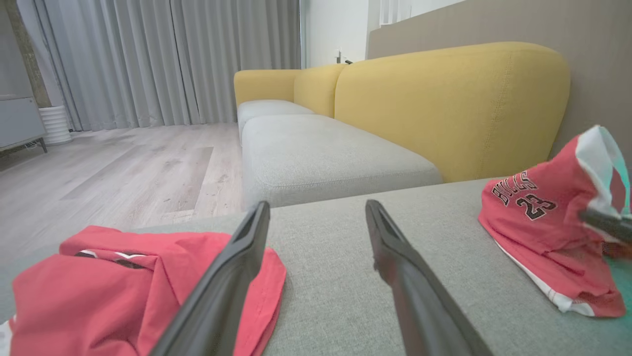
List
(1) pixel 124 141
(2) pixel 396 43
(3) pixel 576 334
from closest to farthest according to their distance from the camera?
(3) pixel 576 334 < (2) pixel 396 43 < (1) pixel 124 141

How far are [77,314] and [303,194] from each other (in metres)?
0.456

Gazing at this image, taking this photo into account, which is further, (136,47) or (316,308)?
(136,47)

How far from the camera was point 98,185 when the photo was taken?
4.493 ft

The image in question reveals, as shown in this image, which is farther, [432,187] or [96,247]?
[432,187]

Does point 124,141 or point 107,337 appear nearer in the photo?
point 107,337

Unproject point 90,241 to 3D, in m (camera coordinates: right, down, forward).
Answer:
(-0.212, 0.049, 0.218)

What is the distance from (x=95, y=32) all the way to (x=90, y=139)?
1.220 metres

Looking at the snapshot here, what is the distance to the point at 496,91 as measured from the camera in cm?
60.7

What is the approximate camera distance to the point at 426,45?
1.184 meters

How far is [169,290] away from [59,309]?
0.070 m

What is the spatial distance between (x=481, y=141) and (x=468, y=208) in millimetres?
394

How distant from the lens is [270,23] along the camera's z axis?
304.7 centimetres

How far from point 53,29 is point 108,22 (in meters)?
0.570

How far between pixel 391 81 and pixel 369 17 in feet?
3.092

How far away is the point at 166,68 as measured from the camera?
113.17 inches

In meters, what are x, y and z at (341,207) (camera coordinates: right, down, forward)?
(0.041, 0.031, 0.388)

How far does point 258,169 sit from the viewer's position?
0.661m

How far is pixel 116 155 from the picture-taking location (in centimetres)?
191.5

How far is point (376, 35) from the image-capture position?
5.191 feet

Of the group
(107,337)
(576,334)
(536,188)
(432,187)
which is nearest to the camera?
(107,337)

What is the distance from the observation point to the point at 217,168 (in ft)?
5.325

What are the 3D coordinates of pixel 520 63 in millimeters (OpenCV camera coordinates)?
(512, -314, 581)
